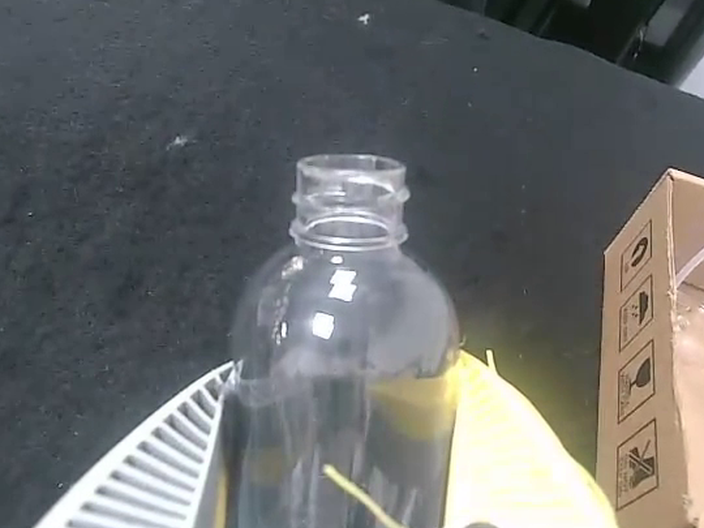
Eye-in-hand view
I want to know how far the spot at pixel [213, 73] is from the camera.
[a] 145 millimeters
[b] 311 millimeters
[b] 311 millimeters
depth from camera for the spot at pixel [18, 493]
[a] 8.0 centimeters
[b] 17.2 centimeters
[b] 17.2 centimeters
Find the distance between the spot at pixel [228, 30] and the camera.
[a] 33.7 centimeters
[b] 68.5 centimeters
[a] 33.7 centimeters
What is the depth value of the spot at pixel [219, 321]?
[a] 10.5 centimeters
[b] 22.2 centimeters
[b] 22.2 centimeters
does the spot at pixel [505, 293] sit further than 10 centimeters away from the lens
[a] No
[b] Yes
[b] Yes
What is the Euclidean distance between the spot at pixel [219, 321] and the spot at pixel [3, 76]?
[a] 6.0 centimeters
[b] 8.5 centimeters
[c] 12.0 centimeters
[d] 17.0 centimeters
[d] 17.0 centimeters
